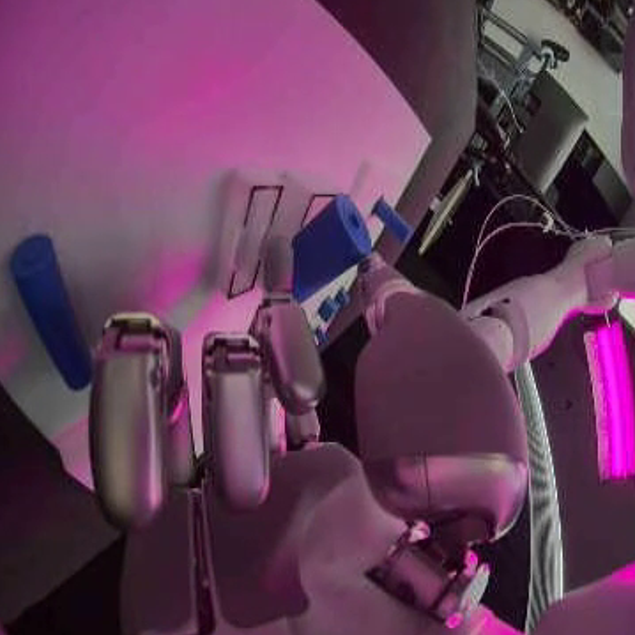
The image puts the surface at column 172, row 153 at a depth of 6.5 cm.
The distance from the camera to the surface at column 441, row 218 is 146.6 cm.
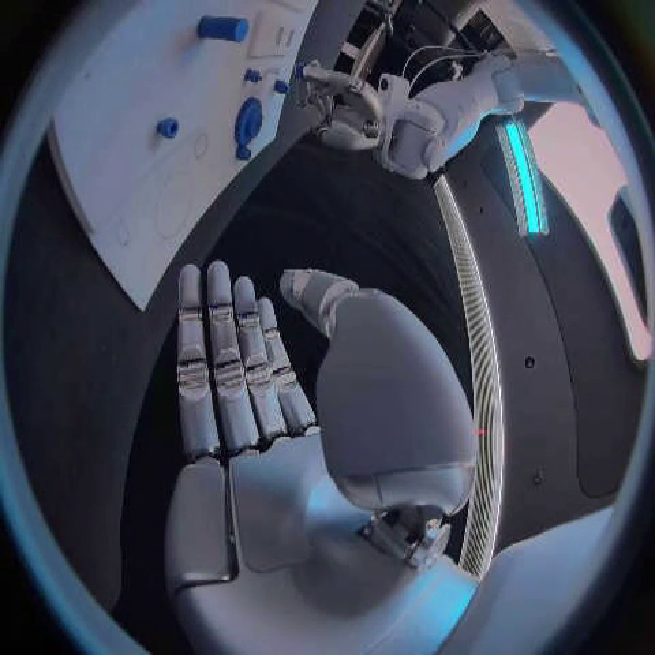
The image puts the surface at column 264, row 131 at a depth of 26.7 cm.
The distance from the camera to the surface at column 450, row 169 is 217.0 cm.
